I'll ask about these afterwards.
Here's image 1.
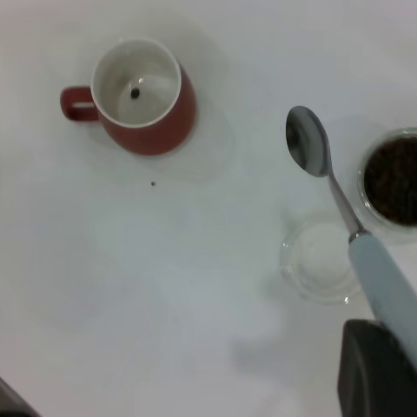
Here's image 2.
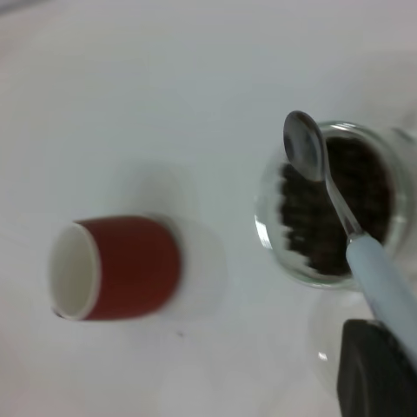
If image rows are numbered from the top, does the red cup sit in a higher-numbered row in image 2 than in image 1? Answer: Yes
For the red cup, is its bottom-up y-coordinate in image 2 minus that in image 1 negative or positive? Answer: Negative
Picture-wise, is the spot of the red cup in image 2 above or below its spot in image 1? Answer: Below
